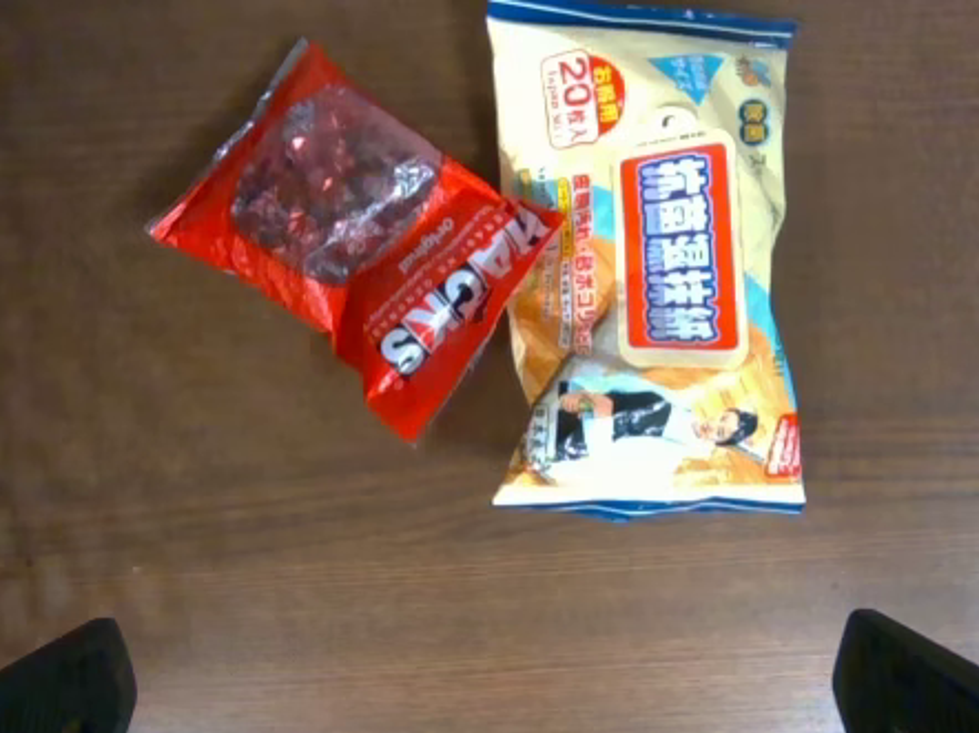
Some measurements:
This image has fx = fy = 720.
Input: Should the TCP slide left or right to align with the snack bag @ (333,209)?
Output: Left
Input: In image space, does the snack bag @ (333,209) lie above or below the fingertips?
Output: Above
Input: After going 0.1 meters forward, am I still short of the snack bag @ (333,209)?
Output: Yes
